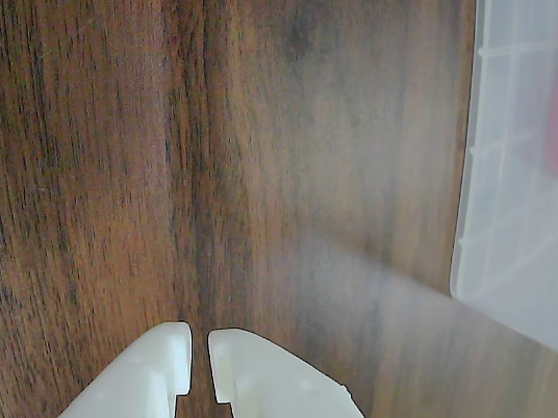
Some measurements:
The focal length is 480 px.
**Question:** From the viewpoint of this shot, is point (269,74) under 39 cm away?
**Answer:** Yes.

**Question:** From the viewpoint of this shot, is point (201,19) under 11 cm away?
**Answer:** No.

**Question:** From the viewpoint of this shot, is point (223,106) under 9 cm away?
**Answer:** No.

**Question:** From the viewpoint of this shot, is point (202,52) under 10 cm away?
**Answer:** No.

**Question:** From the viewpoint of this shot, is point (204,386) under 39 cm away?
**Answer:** Yes.

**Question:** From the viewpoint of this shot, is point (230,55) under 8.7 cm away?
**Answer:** No.

